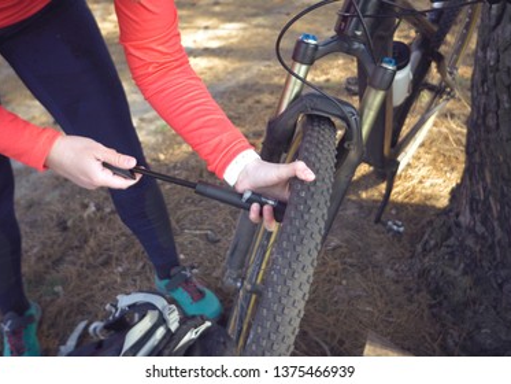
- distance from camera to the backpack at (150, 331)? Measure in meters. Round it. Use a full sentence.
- The camera's distance to the backpack at (150, 331) comes out to 1.3 m.
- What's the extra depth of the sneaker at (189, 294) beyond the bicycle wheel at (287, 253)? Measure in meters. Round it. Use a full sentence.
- The additional distance from the camera to the sneaker at (189, 294), beyond the bicycle wheel at (287, 253), is 0.6 m.
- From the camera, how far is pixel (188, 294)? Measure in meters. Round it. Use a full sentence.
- Relative to the camera, pixel (188, 294) sits at a depth of 1.6 m.
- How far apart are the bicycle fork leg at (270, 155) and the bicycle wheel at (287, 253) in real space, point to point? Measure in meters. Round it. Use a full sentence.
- A straight line from the bicycle fork leg at (270, 155) to the bicycle wheel at (287, 253) would be 0.3 m long.
